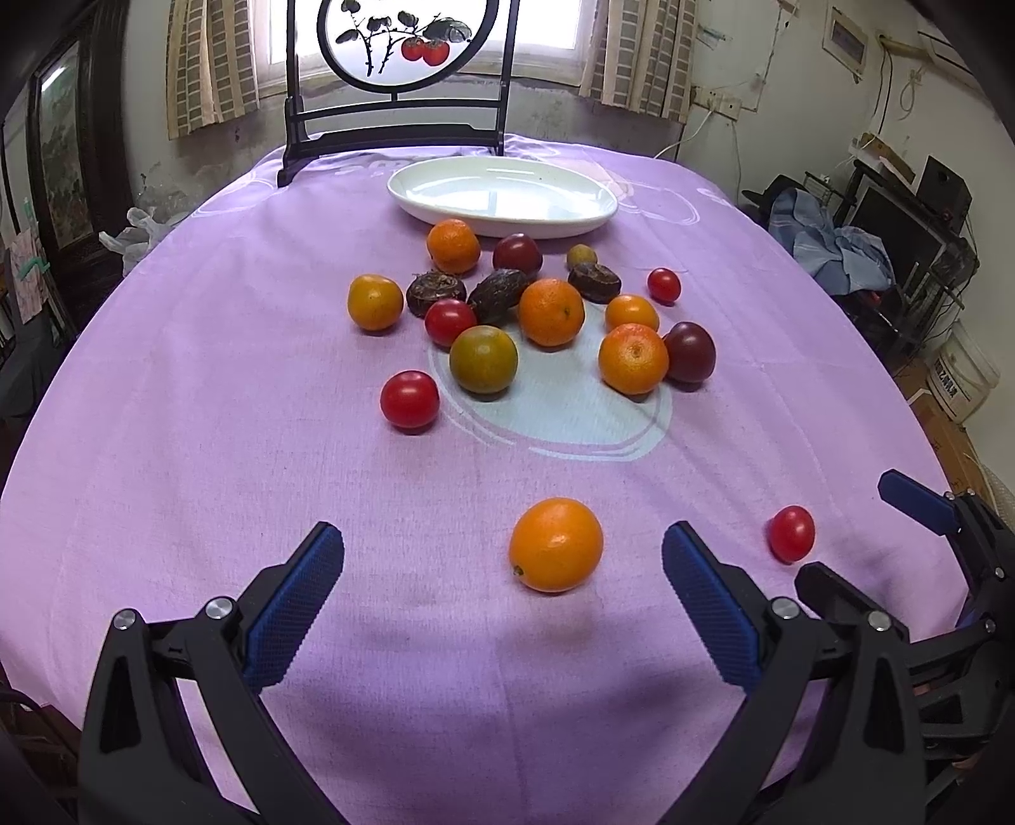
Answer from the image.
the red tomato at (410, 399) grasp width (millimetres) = 30
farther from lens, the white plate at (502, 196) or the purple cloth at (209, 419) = white plate
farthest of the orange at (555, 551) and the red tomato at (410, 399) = red tomato
